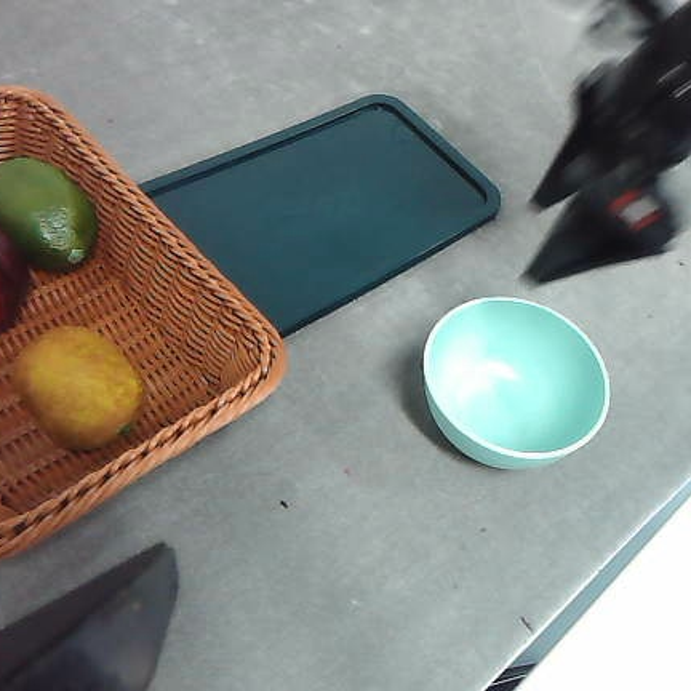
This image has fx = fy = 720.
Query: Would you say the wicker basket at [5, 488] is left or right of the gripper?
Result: left
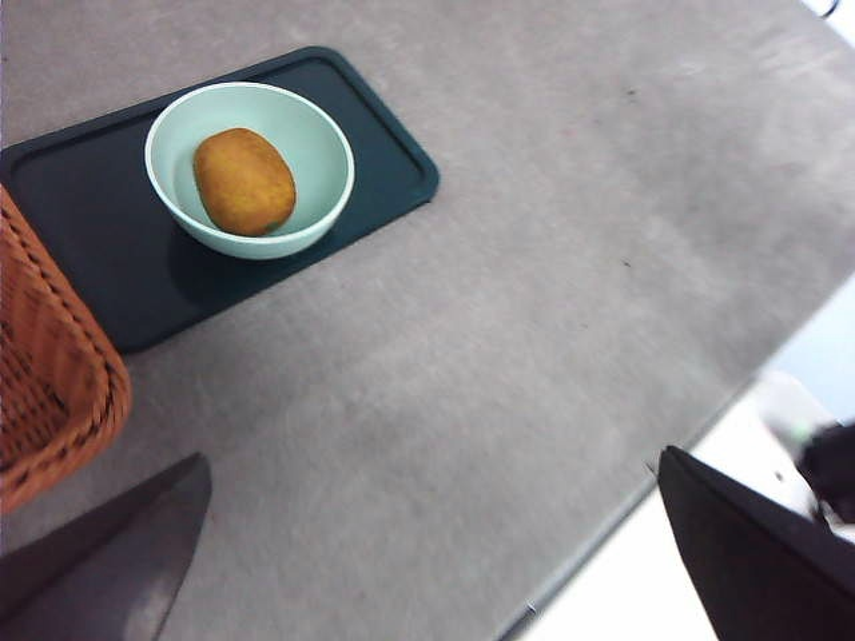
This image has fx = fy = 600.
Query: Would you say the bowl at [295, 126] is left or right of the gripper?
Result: left
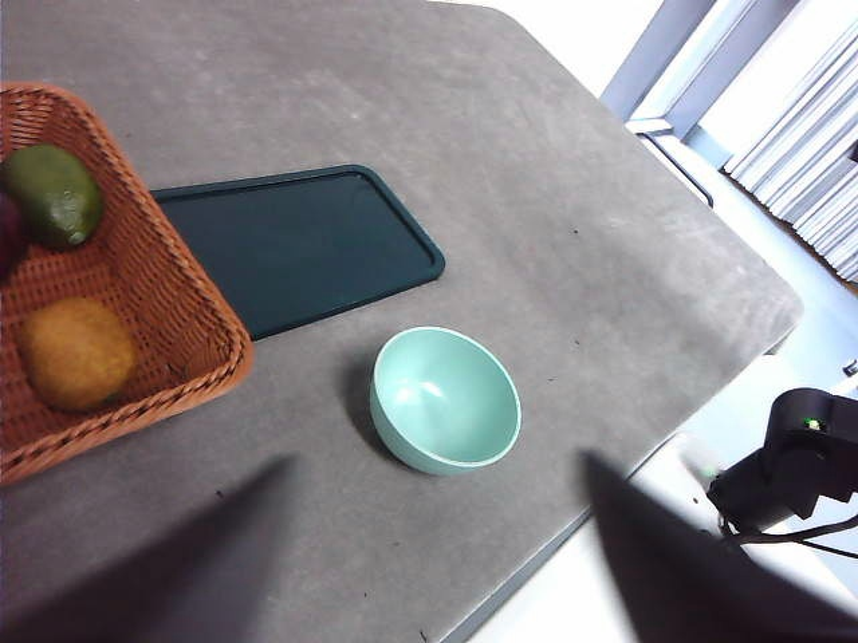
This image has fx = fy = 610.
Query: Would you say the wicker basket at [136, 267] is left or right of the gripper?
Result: left
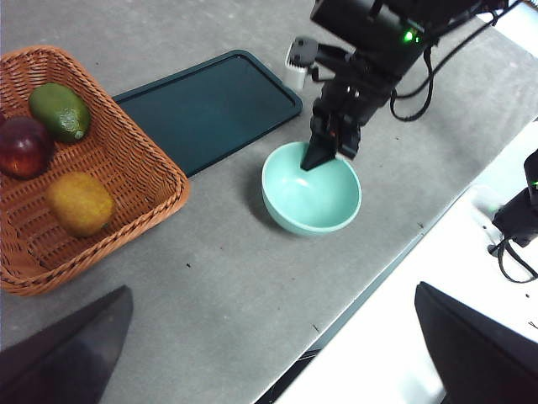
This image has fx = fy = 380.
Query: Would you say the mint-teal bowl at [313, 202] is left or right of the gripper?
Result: right
